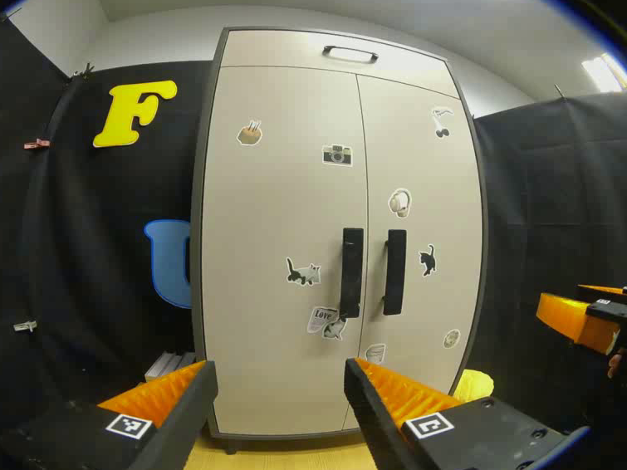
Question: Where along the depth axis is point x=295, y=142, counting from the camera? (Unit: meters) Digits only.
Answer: 0.400

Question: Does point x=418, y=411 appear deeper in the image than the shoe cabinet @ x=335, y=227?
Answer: no

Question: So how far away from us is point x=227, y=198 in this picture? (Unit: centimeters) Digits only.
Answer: 37.8

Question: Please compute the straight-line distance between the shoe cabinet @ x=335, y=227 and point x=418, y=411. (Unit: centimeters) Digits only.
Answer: 33.7

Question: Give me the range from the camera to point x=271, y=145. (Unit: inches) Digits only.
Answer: 15.5

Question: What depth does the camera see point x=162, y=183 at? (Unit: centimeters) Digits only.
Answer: 73.5

